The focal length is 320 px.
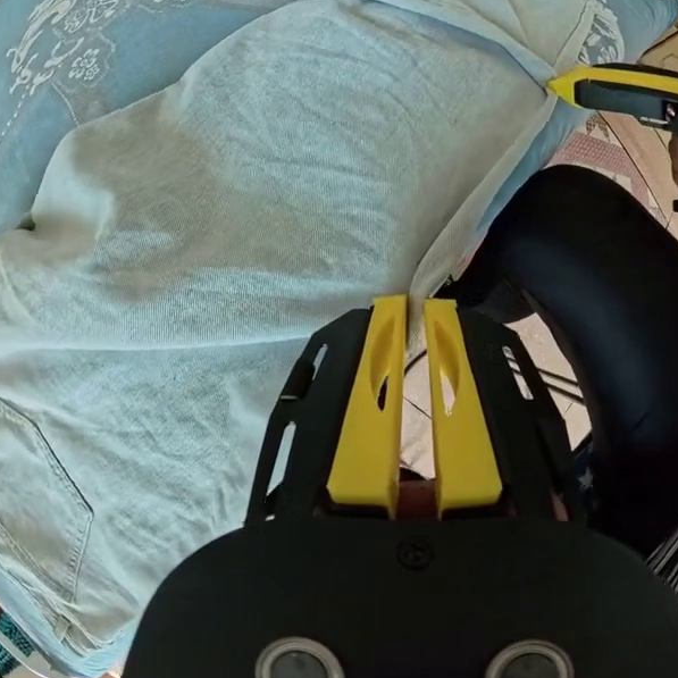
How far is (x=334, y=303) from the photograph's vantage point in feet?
0.815

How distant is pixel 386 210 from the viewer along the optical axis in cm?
24.2

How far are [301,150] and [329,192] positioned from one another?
44 millimetres

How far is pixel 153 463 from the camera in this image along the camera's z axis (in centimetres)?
25.6

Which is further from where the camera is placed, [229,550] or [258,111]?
[258,111]

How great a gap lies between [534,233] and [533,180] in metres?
0.061

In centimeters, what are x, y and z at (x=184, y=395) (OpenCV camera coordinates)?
(-13.0, 4.7, 25.5)

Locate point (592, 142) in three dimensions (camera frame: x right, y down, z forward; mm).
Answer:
(1047, -857, 906)

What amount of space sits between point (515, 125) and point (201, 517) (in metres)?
0.469

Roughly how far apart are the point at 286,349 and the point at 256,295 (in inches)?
1.84

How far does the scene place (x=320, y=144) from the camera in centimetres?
23.3

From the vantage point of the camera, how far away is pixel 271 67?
0.214 m

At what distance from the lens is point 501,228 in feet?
0.904

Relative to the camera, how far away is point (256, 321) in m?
0.245

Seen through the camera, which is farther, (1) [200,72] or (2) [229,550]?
(1) [200,72]

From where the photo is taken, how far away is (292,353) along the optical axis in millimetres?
250

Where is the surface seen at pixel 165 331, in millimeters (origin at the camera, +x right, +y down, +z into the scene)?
(-138, -4, 238)

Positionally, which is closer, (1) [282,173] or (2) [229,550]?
(2) [229,550]

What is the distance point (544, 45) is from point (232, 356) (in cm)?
51.3

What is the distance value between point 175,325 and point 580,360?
0.366 meters

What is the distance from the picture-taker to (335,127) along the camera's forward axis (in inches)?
9.11
